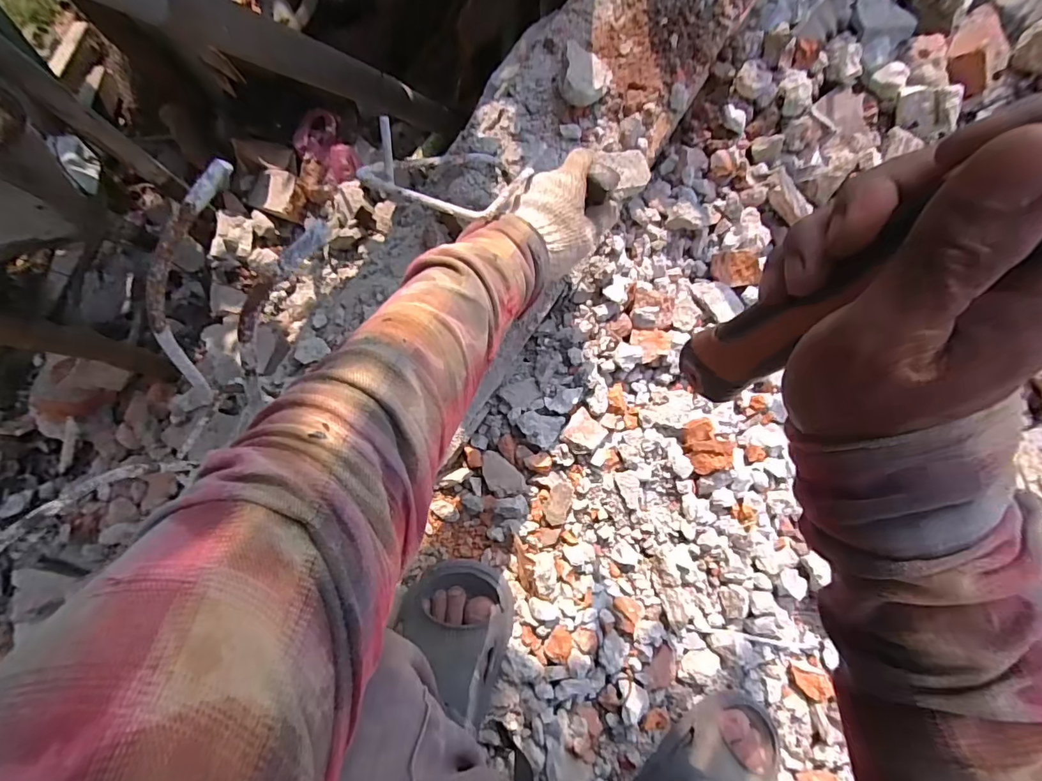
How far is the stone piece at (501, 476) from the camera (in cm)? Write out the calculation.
Edges: (482, 455), (524, 491)
Physical size ≈ 6.1 cm
Size in pixels = √((524 − 482)² + (491 − 455)²) = 55 px
Focal length ≈ 490 px
Depth = focal length × physical size ÷ size in pixels = 490 × 6.1 ÷ 55 = 54.3 cm
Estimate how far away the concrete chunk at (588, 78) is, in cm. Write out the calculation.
Edges: (575, 40), (575, 107)
Physical size ≈ 7.5 cm
Size in pixels = 107 − 40 = 67 px
Depth = focal length × physical size ÷ size in pixels = 490 × 7.5 ÷ 67 = 54.9 cm
